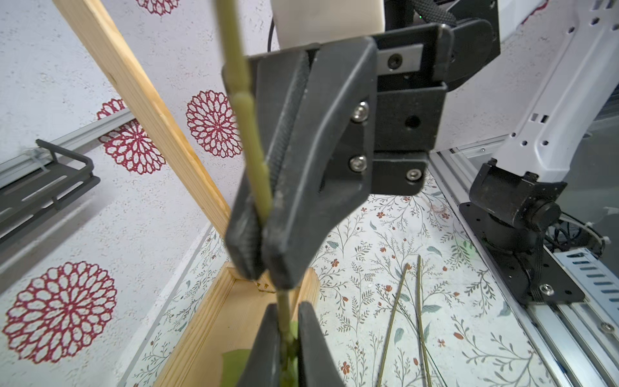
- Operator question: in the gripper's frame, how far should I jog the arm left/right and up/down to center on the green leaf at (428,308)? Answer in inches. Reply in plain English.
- It's 8.6 in right and 9.0 in down.
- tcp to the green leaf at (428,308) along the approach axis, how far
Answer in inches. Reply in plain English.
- About 6.7 in, forward only.
